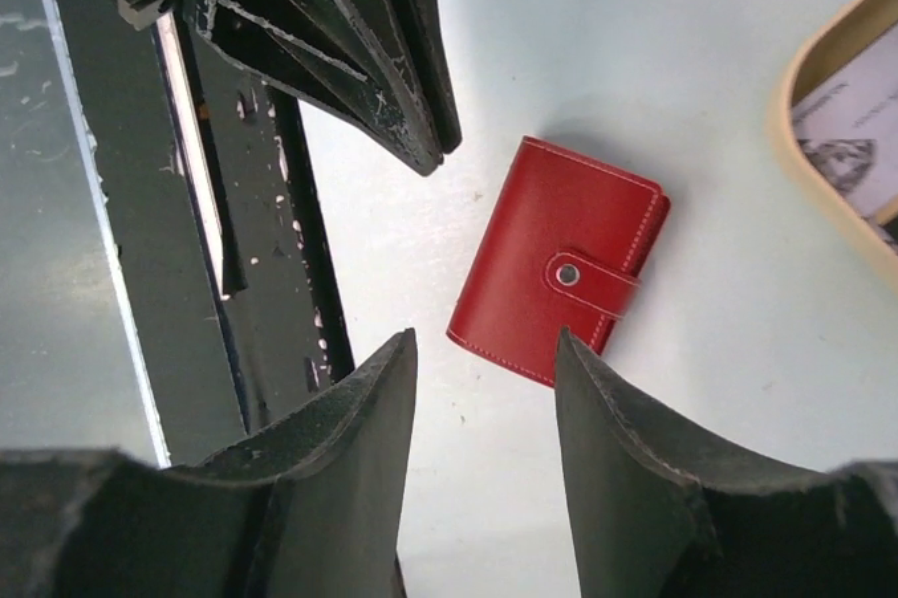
Prompt: Pushing the beige tray at (842, 41) rightward: does that bring it nearer the image centre?
Response: No.

Prompt: Starting from the centre of the picture, which direction leads toward the beige tray at (842, 41), right or left?
Response: Right.

